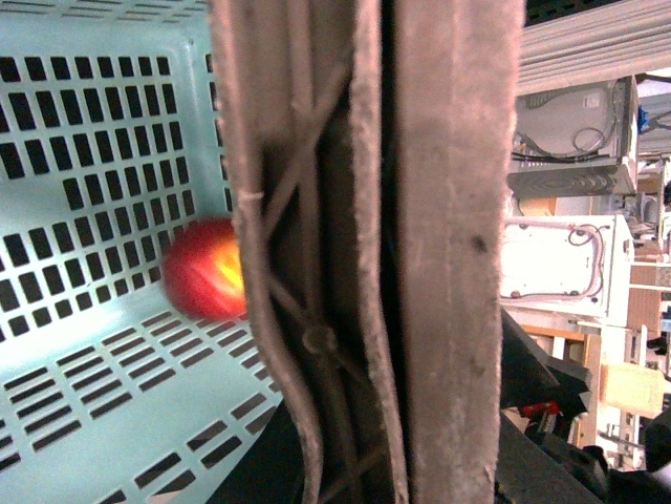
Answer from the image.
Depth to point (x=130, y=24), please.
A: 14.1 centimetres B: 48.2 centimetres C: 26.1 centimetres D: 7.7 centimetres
C
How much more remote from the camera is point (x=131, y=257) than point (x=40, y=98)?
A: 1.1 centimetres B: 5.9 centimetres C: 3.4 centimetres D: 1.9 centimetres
B
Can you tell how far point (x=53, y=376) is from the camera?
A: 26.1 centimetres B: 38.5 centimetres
A
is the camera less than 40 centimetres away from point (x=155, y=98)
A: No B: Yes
B
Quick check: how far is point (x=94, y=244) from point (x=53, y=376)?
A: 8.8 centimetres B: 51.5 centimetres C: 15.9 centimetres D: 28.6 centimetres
A
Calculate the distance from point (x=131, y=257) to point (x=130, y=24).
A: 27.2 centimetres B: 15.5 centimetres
B
